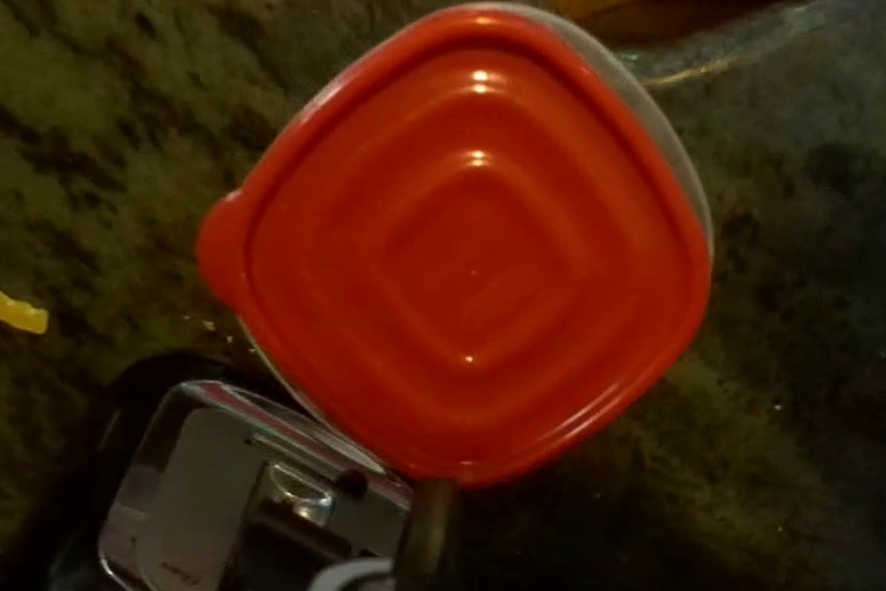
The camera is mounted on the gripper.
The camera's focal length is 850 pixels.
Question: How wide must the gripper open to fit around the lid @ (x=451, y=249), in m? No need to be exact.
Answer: 0.15 m

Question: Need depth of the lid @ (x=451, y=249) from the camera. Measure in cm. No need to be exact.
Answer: 31 cm

